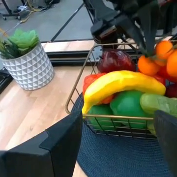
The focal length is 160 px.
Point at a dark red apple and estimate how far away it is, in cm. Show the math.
Pixel: (114, 62)
Edges: (98, 60), (132, 60)
Size in pixels = 132 − 98 = 34 px
True size ≈ 7.6 cm
Depth = focal length × true size / size in pixels = 160 × 7.6 / 34 = 35.8 cm
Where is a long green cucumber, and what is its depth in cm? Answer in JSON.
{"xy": [175, 109], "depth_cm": 23.8}
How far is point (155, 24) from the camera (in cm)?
27.0
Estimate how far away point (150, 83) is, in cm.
29.2
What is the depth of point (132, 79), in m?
0.272
